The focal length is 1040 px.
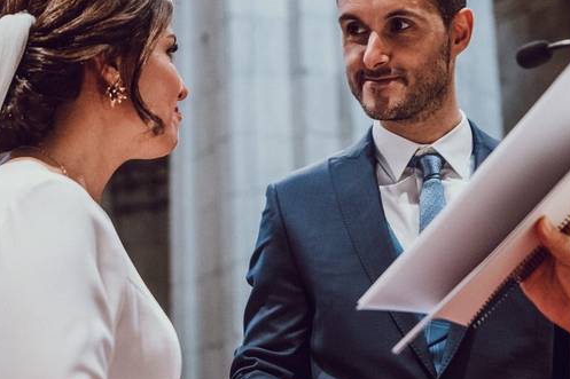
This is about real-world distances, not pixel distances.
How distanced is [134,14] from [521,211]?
2.64ft

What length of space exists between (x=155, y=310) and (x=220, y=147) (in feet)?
10.7

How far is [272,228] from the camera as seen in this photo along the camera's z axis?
2354 mm

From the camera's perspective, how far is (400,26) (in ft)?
7.68

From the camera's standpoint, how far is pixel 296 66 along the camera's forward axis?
5.12 meters

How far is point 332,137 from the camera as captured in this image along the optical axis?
5.04 m

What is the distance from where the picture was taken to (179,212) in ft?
17.5

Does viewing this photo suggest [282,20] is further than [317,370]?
Yes

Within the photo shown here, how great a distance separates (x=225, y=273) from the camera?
4.94m

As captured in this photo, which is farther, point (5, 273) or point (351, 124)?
point (351, 124)

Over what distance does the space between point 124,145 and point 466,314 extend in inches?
29.6

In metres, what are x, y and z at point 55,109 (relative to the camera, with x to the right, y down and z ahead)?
(-0.42, -0.15, 1.93)

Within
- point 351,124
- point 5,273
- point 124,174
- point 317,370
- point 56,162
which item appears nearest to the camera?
point 5,273

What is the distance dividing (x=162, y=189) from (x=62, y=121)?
1338cm

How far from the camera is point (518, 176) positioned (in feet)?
5.18

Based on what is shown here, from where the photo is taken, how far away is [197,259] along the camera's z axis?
5174 mm

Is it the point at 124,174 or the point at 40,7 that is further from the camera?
the point at 124,174

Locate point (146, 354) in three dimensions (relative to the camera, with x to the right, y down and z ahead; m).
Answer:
(-0.24, 0.29, 1.82)

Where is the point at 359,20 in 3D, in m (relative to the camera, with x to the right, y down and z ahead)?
(0.17, -0.39, 2.35)

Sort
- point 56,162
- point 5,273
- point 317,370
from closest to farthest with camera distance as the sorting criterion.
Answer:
point 5,273, point 56,162, point 317,370

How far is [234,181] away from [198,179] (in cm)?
40

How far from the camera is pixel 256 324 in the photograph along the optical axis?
90.2 inches

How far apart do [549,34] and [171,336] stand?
26.2ft
